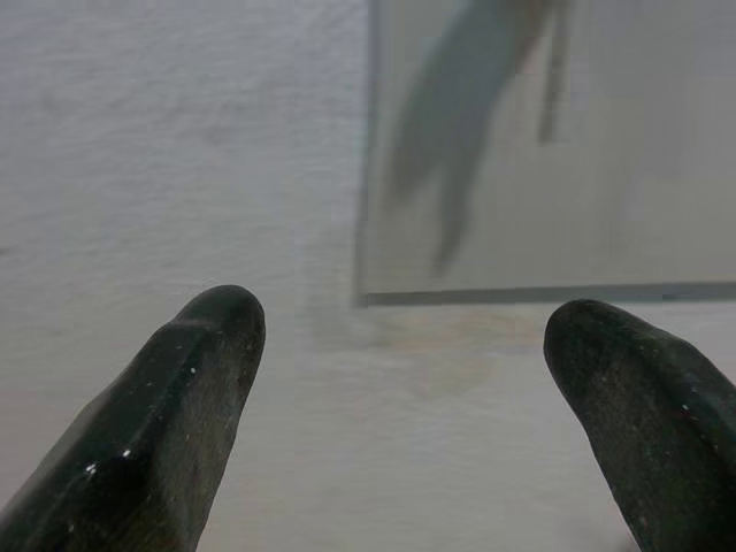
camera depth of the point at (x=481, y=414) = 20.6 centimetres.
the point at (x=307, y=62) → the point at (x=257, y=197) length = 4.3 centimetres.
measured depth of the point at (x=674, y=303) = 19.4 centimetres.
d(the point at (x=481, y=414), the point at (x=660, y=491)) = 14.3 centimetres.
nearer item, the point at (x=660, y=491) vs the point at (x=162, y=191) = The point at (x=660, y=491).
measured depth of the point at (x=257, y=197) = 15.0 centimetres.
lens-to-point at (x=406, y=186) distance = 15.5 centimetres.
